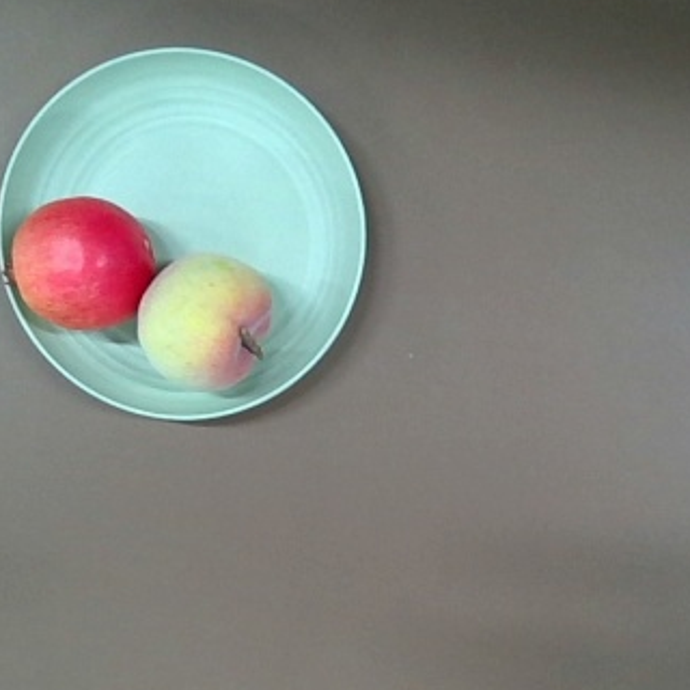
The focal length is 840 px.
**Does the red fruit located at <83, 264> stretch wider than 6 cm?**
yep

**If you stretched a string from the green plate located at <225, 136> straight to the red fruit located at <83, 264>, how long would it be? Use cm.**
13.0 cm

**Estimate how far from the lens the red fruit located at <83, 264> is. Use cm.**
46.7 cm, roughly.

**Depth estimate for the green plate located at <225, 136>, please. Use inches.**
Around 20.8 in.

